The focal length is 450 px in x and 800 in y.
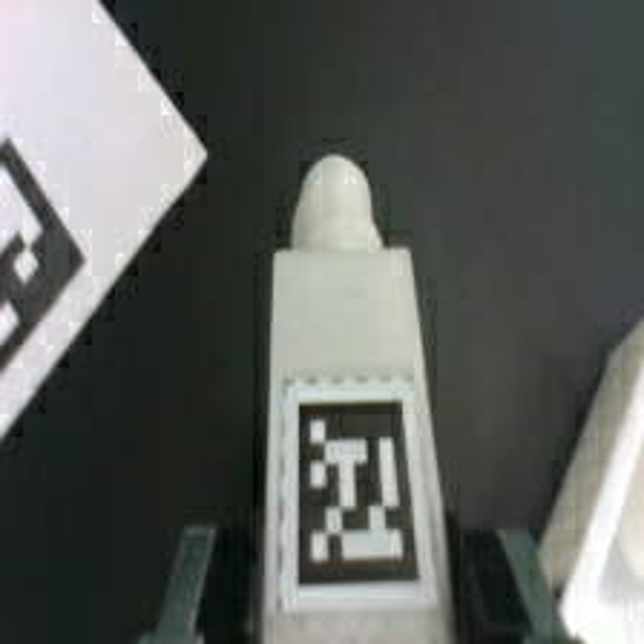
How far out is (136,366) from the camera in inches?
6.43

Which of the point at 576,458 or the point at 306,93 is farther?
the point at 306,93

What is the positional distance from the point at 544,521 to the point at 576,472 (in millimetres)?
15

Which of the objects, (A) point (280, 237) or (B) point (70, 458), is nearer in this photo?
(B) point (70, 458)

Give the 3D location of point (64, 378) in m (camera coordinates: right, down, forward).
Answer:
(-0.092, 0.012, 0.159)

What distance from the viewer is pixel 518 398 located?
177mm

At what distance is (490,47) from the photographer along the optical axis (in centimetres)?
22.4

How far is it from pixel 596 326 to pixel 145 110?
7.69 inches

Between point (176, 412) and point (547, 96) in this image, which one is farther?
point (547, 96)

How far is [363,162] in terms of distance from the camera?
0.650 feet

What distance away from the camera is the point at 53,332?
0.16 metres

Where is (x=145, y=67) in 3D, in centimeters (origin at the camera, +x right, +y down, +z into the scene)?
(-7.9, -6.1, 19.8)

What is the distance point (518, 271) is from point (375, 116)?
73mm

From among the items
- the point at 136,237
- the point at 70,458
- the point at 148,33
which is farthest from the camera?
the point at 148,33

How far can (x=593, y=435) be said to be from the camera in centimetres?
16.3

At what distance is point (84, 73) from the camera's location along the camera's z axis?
194mm

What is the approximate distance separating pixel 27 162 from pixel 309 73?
0.12m

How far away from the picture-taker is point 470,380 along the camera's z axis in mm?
176

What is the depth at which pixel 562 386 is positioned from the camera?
18.0 centimetres

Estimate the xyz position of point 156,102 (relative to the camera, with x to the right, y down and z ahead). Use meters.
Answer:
(-0.072, -0.051, 0.194)

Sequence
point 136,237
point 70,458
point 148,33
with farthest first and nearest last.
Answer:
1. point 148,33
2. point 136,237
3. point 70,458

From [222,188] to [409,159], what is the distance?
0.267 feet

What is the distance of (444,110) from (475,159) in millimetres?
20
